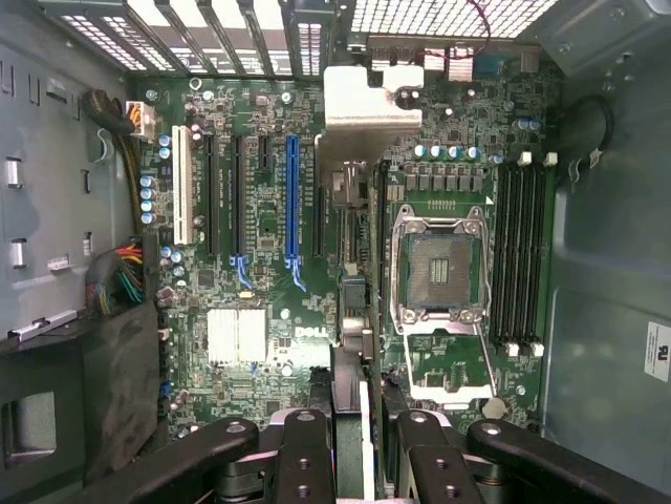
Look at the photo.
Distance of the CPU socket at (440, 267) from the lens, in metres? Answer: About 0.326 metres
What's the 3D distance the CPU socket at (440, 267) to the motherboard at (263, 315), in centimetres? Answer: About 14.4 centimetres
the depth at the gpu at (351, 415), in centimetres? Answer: About 12.2 centimetres
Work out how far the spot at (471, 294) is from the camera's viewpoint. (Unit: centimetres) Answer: About 32.9 centimetres
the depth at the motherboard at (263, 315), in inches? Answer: About 12.7 inches
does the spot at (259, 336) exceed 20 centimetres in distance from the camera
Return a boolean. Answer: True
